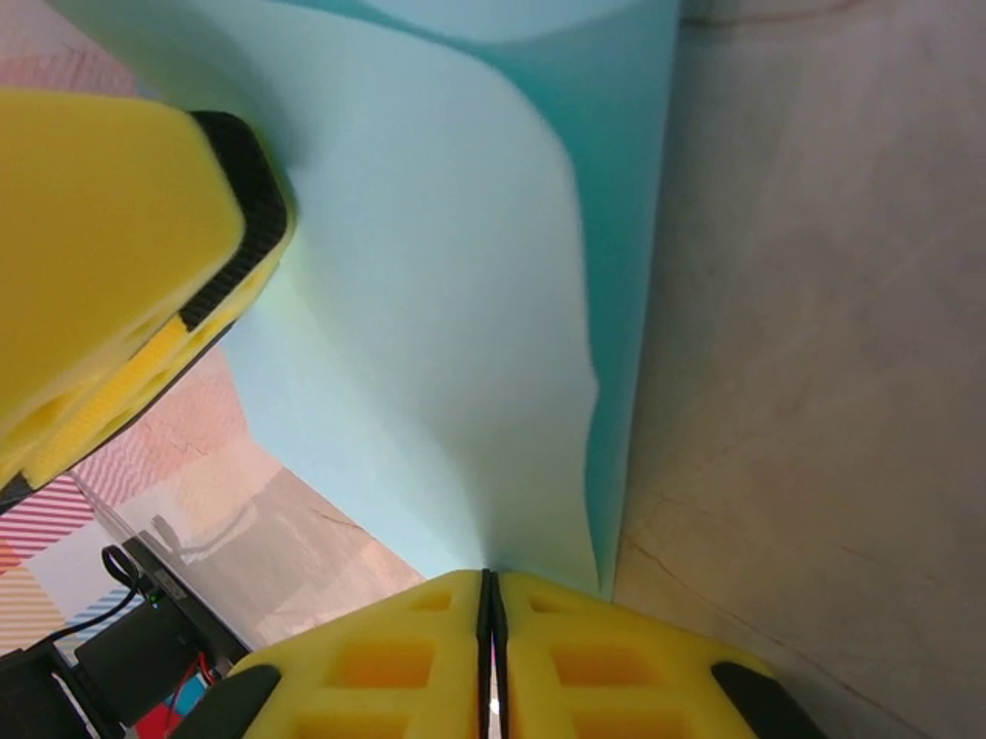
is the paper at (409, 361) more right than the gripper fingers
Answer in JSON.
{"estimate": false}
